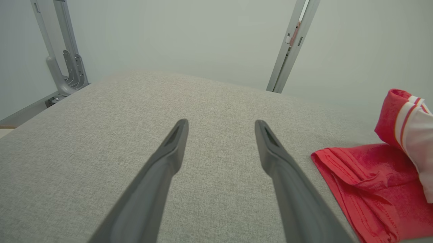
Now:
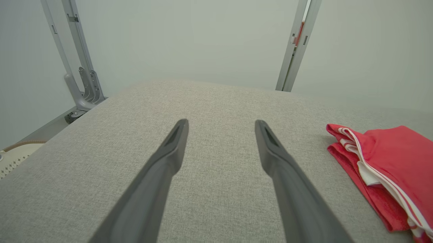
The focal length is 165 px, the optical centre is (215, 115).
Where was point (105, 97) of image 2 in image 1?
[89, 83]
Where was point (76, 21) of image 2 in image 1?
[62, 0]
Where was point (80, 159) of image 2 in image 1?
[43, 153]
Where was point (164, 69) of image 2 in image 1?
[154, 59]
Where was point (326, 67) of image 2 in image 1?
[318, 70]
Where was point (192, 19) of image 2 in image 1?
[186, 9]
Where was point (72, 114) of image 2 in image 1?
[53, 100]
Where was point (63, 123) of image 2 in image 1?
[43, 108]
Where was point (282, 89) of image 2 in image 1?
[273, 89]
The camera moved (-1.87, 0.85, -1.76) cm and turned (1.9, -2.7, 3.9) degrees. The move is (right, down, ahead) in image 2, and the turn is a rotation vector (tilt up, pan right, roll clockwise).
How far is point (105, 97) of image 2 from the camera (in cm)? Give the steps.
Same point in image 1: (89, 83)
Lens distortion: small
Without the rotation = (89, 83) rotated by (-1.9, 2.7, -3.9) degrees = (100, 98)
Disparity in x = 100 − 105 = -5 px, too small to triangulate
Depth ≈ 99.8 cm
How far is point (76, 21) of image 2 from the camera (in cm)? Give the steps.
Same point in image 1: (62, 0)
Lens distortion: too large to triangulate
Depth ≈ 76.7 cm
